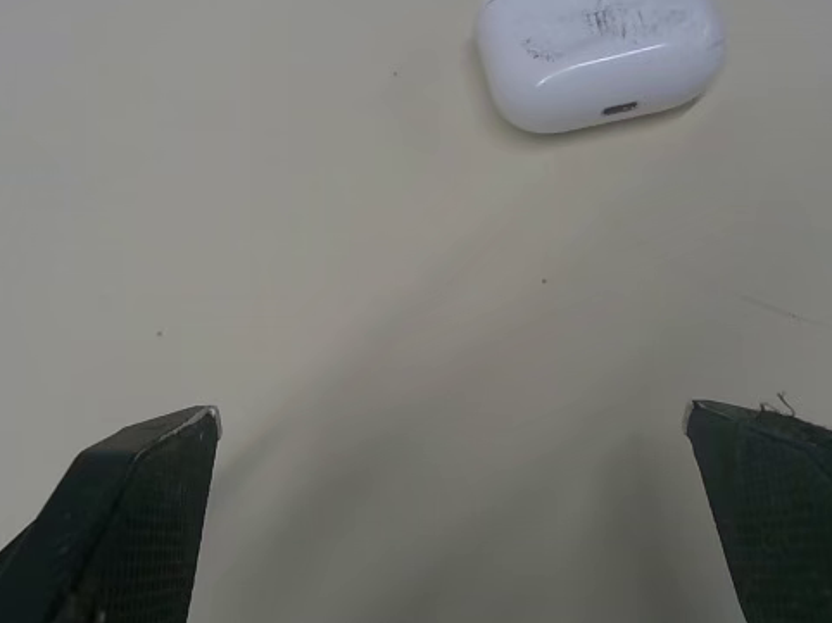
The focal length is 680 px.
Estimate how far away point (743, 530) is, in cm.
8.6
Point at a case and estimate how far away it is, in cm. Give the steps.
Position in the image: (601, 42)
Edge pixels: (481, 59), (717, 10)
Size in pixels = sqrt((717 - 481)**2 + (59 - 10)**2) = 241 px
Physical size ~ 4.8 cm
Depth = focal length * physical size / size in pixels = 680 * 4.8 / 241 = 13.5 cm
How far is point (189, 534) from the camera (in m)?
0.09
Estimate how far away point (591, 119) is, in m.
0.14
